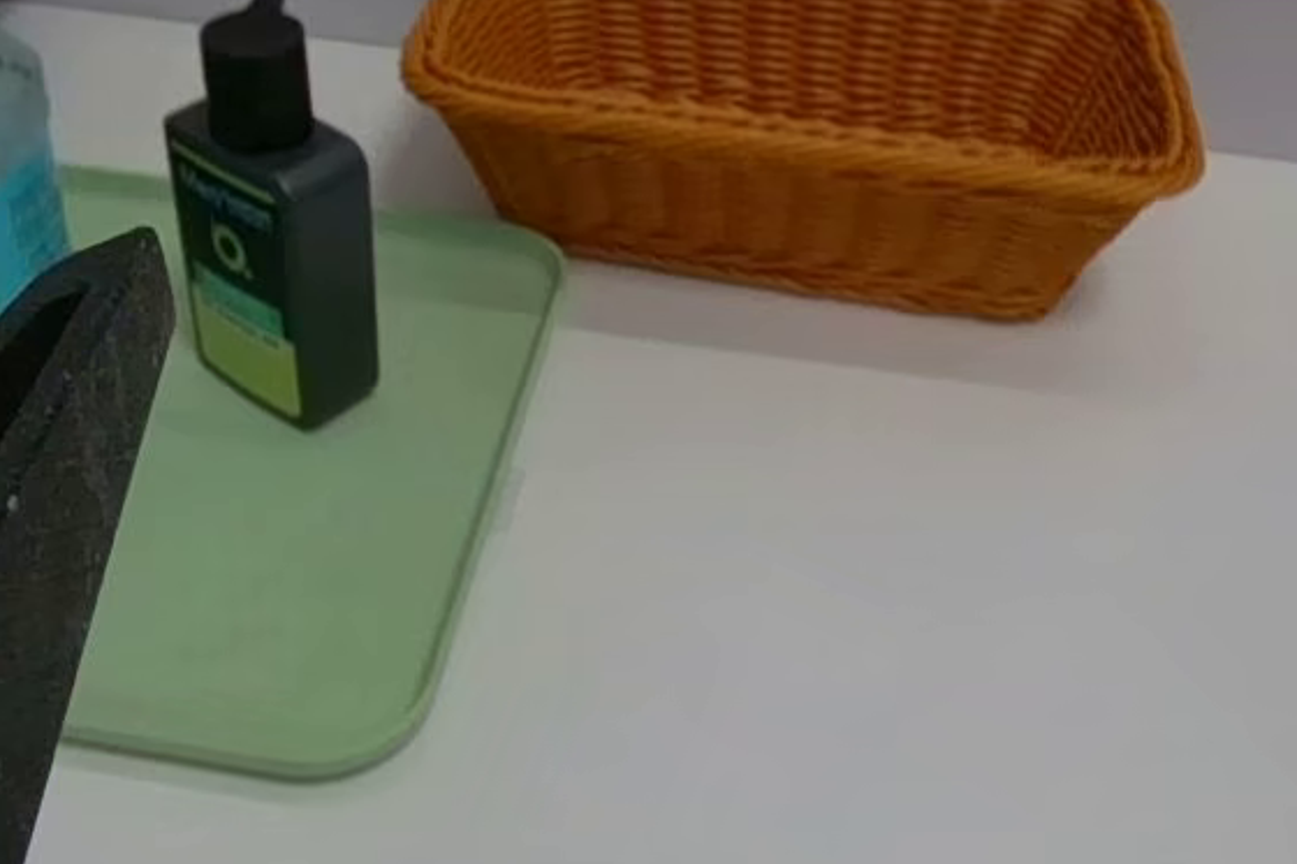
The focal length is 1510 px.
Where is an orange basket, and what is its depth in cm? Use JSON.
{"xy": [821, 184], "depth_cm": 54.5}
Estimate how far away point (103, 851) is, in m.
0.383
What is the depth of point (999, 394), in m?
0.552
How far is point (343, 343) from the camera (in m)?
0.504
